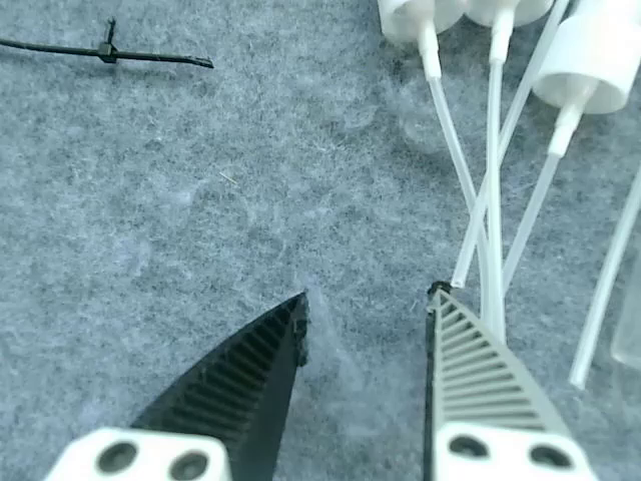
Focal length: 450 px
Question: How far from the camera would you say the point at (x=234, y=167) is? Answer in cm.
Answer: Estimated at 13.7 cm.

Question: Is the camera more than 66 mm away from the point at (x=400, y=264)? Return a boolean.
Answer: true

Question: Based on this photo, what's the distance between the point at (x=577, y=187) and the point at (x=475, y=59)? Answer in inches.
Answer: Roughly 1.8 in in a straight line.

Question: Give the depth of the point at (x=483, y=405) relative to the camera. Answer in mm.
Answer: 86 mm.

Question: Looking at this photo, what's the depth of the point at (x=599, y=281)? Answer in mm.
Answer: Somewhere near 125 mm.

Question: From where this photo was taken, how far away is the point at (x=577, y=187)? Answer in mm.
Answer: Roughly 127 mm.

